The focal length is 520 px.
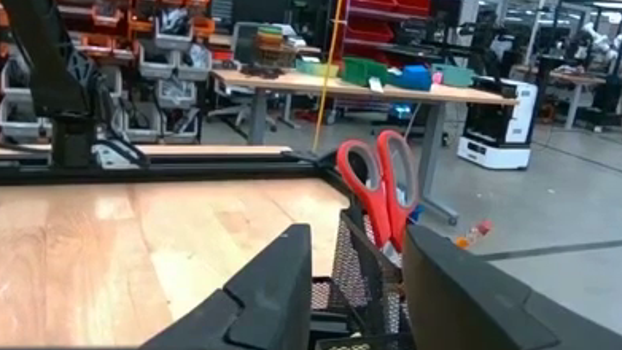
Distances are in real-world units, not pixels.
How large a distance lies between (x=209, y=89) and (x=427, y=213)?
5.405 feet

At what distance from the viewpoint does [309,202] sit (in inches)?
28.14

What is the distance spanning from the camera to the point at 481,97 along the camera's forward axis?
114.06 inches

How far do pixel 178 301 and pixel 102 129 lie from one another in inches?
13.94

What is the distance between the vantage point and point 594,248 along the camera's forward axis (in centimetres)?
303.3

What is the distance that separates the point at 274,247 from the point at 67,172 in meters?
0.643

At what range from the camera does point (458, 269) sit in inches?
3.17

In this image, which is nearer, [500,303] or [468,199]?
[500,303]

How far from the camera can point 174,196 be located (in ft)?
2.199

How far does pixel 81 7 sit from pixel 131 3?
19.9 cm

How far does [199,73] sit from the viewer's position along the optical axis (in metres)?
2.280

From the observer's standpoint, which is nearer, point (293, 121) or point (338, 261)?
point (338, 261)

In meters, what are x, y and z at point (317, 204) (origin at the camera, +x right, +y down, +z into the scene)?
(0.009, 0.040, 0.712)

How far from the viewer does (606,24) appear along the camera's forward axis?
5.736m

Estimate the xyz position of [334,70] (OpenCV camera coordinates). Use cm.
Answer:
(13.4, -59.0, 287.8)

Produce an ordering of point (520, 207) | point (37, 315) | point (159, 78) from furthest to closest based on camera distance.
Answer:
point (520, 207)
point (159, 78)
point (37, 315)

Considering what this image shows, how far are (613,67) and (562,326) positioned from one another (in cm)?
665.3

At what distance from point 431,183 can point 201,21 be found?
1.951 m

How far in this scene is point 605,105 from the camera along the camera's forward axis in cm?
592.3

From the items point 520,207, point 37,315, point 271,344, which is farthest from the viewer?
point 520,207

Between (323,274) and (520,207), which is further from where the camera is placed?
(520,207)

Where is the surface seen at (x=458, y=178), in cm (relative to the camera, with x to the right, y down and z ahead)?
(116.6, 2.9, 405.6)

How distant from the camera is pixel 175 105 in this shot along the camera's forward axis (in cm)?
230.9
